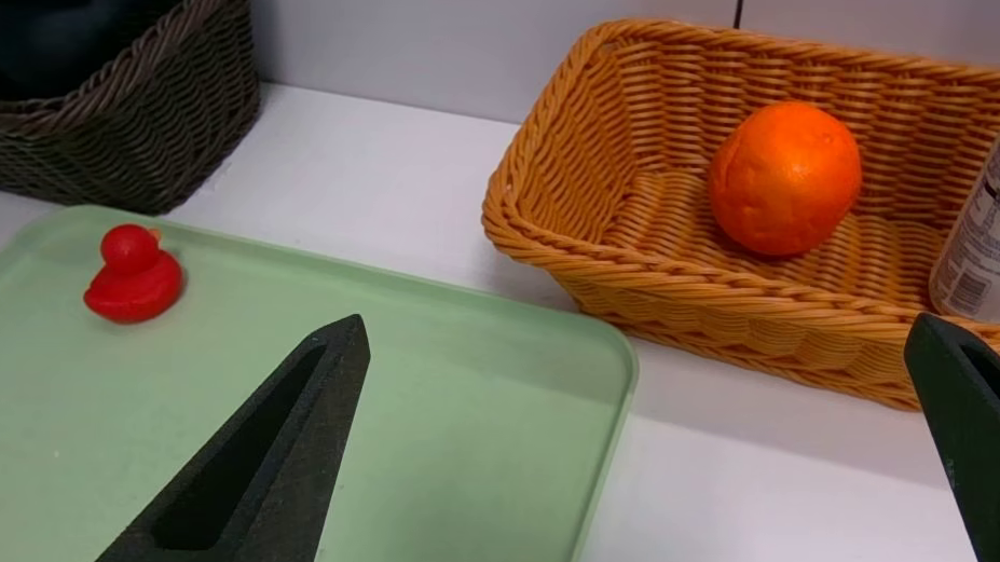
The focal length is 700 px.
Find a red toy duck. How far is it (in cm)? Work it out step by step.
Location: (134, 288)
Opposite edges: (122, 323), (153, 230)
Size in the image = √((153 - 122)² + (323 - 230)²) = 98 px
Actual size ≈ 5.2 cm
Depth = focal length · actual size / size in the image = 700 · 5.2 / 98 = 37.1 cm
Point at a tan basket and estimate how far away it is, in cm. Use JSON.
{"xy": [594, 209], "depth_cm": 39.1}
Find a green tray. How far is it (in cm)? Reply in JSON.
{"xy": [53, 407], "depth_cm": 35.0}
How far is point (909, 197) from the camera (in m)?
0.40
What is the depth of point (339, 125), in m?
0.49
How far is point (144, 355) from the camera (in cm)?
36.8
